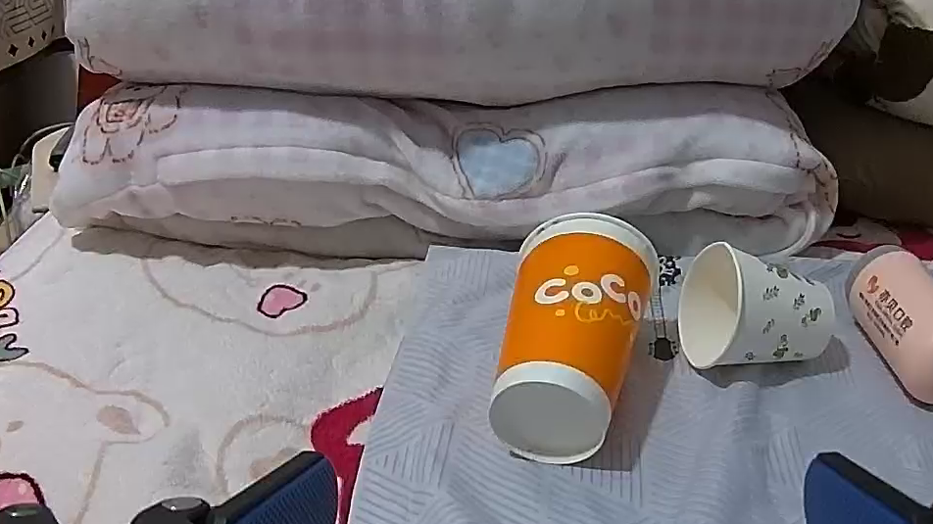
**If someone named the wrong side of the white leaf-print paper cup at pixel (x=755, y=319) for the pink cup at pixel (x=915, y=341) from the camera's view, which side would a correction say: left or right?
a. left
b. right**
b

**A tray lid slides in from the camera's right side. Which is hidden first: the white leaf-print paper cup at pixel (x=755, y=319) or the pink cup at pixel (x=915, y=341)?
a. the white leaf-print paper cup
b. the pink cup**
b

